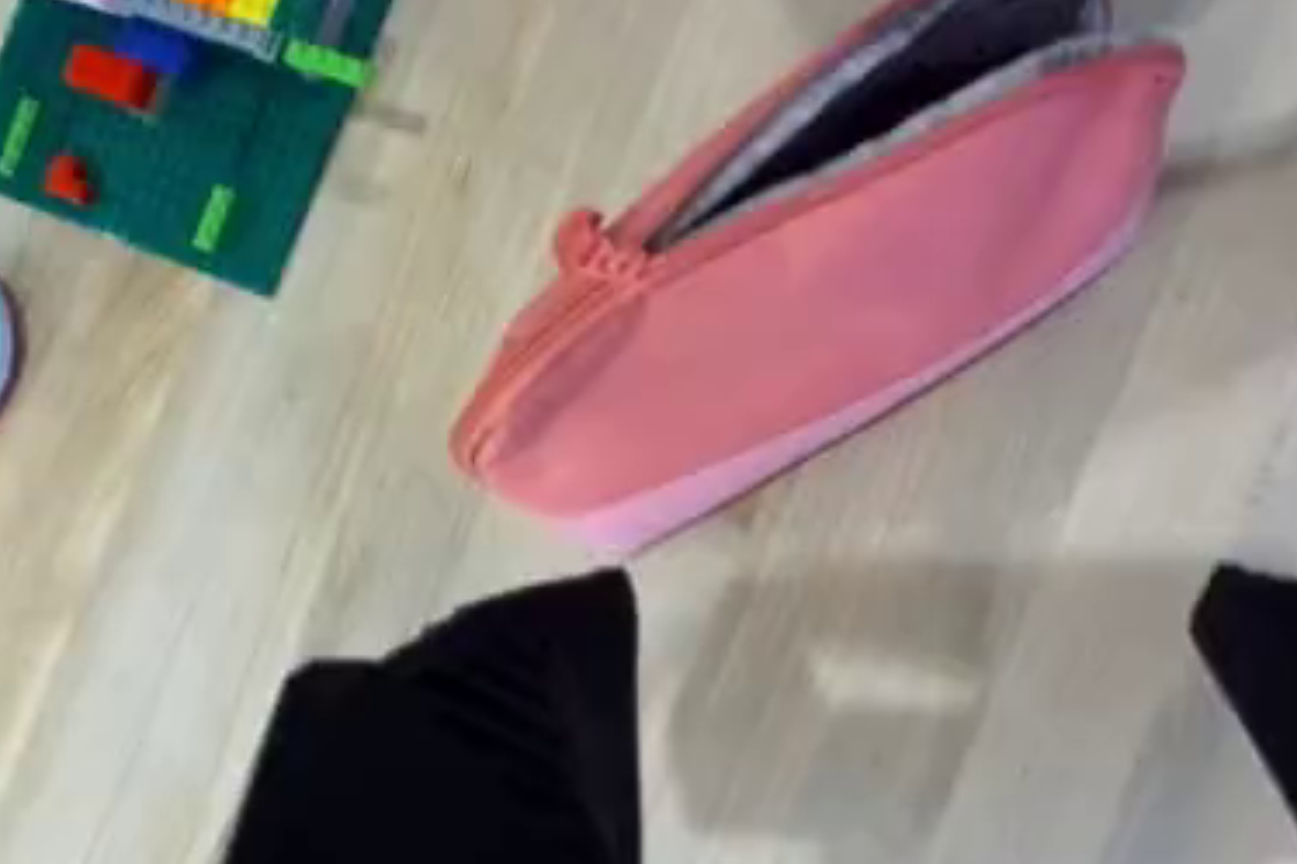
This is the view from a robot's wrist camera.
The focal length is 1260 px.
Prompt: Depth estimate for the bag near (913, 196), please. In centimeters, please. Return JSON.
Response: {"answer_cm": 33.2}

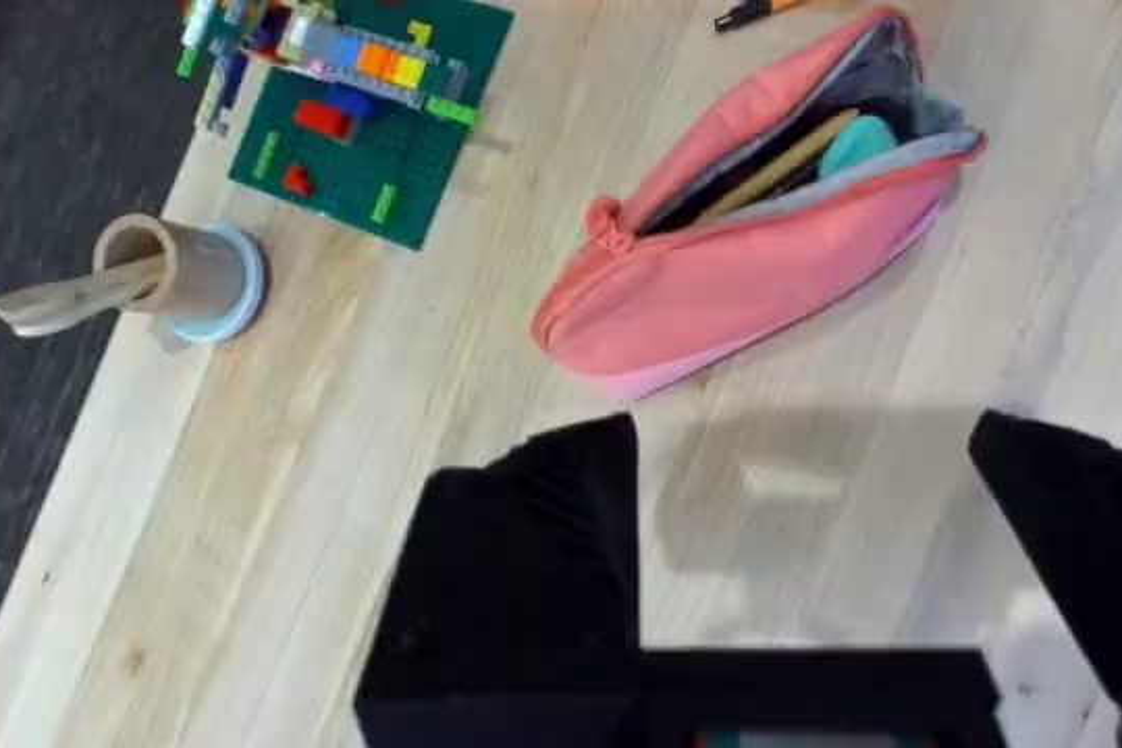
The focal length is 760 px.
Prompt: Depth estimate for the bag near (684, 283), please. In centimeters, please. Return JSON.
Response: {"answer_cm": 34.4}

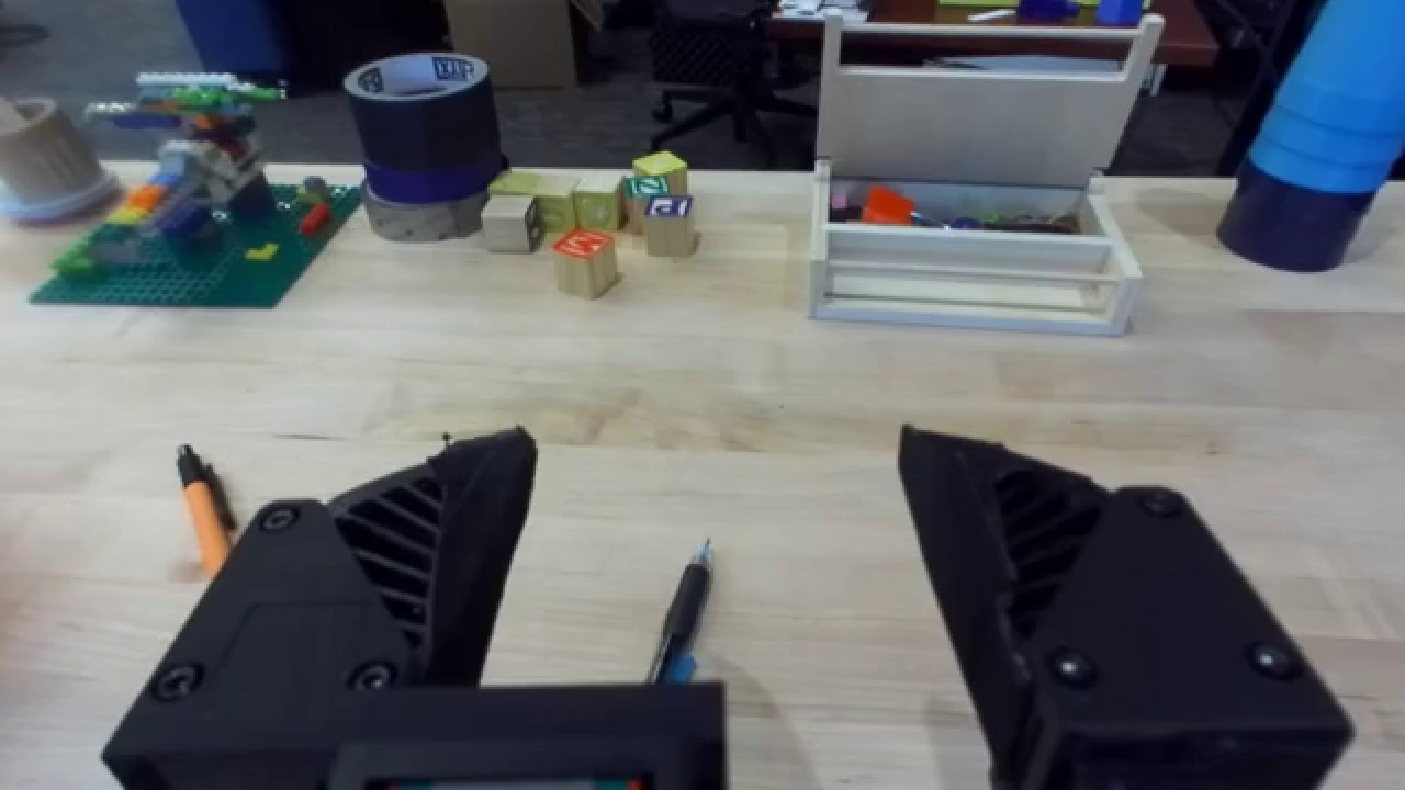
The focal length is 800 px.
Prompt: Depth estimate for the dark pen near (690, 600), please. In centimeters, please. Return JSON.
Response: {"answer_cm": 32.2}

